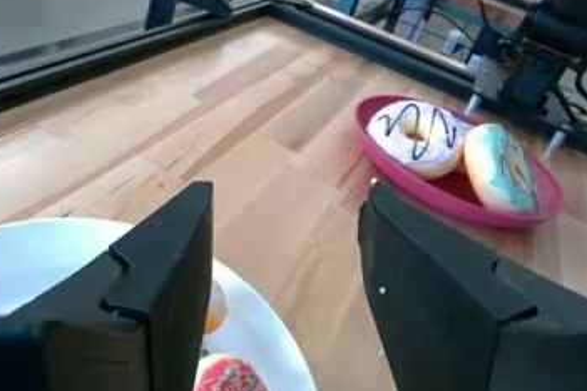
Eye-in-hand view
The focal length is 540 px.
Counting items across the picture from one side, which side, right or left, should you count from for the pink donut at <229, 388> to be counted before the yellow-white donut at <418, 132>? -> left
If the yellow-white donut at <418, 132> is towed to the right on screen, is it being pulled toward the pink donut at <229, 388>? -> no
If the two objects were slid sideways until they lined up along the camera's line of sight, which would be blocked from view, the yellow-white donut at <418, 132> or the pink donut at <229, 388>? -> the yellow-white donut
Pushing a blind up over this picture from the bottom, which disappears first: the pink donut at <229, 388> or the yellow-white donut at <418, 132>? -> the pink donut
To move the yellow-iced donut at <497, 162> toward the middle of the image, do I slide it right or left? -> left
